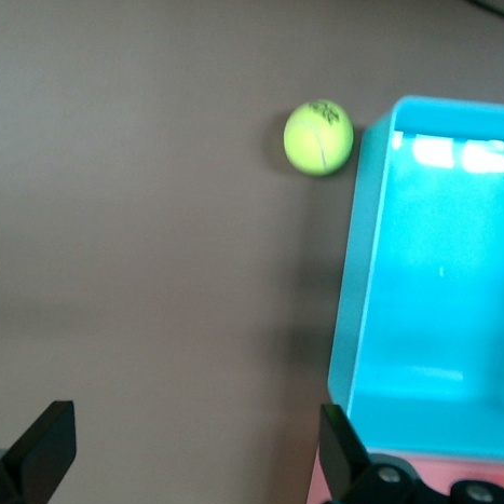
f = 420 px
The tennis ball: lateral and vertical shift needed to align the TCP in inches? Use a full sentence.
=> To aim the arm at the tennis ball, jog it 3.8 inches to the right and 5.7 inches up.
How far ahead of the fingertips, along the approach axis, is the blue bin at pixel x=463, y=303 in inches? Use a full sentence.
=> To be level with the blue bin, the gripper must still advance 12.4 inches.
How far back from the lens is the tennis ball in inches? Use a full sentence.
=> The distance from the camera to the tennis ball is 15.2 inches.
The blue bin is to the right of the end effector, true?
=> yes
